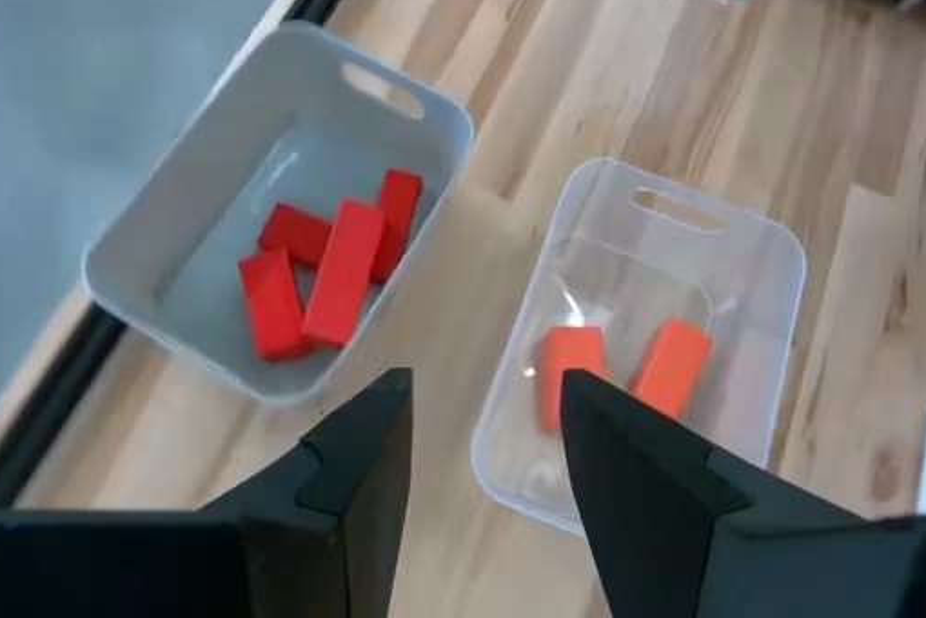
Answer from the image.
(1) Cutting the print down the middle and keeping only the left piece, would you still have most of the white bin @ (x=296, y=139)?
Solution: yes
(2) Camera's-eye view: which sideways move, right or left, would risk hitting the orange-red block @ (x=353, y=246)?
Solution: left
